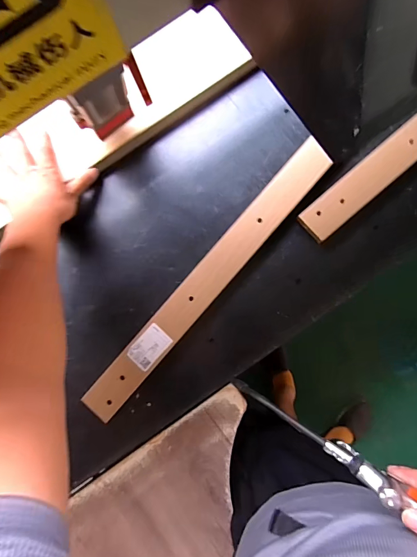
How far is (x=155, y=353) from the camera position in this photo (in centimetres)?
51.5

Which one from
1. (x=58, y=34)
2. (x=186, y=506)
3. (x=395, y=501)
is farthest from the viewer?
(x=186, y=506)

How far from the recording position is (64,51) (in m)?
0.234

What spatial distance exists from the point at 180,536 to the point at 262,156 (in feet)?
1.868

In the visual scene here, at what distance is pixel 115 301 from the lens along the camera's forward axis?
0.543 meters

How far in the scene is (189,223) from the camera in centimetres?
55.4

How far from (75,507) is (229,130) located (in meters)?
0.602

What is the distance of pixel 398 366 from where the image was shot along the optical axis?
1244mm

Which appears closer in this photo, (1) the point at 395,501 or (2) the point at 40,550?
(2) the point at 40,550

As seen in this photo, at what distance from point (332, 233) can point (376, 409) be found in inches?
38.54

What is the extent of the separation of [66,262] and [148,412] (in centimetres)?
25.9

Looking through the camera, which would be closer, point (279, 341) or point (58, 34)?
point (58, 34)

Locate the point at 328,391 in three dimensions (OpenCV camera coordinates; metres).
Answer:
(0.446, 0.419, 1.338)

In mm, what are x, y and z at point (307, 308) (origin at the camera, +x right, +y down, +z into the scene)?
(144, 44, 524)

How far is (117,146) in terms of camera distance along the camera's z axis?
558mm

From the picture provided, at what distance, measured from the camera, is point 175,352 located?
0.523 metres

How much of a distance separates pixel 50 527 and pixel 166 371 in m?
0.333

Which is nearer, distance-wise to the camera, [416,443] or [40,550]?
[40,550]

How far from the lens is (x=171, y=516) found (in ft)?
1.678

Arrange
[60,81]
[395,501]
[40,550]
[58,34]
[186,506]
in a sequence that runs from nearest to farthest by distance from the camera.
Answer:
[40,550], [58,34], [60,81], [395,501], [186,506]

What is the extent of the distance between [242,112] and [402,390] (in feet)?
3.672

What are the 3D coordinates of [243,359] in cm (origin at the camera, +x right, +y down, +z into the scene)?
(5.1, 11.6, 51.9)

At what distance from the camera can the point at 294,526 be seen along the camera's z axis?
40.1 centimetres
